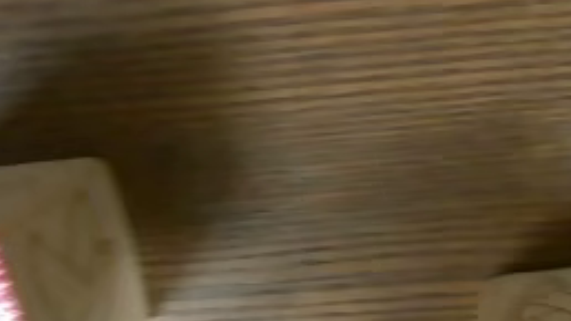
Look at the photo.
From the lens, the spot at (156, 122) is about 11.9 cm away.
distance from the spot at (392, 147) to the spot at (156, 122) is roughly 3.7 cm
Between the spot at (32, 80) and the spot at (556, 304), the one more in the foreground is the spot at (556, 304).
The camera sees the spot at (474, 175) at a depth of 10.8 cm.
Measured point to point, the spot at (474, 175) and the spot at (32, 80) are 6.9 cm apart.
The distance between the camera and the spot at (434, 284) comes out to 11.5 cm.
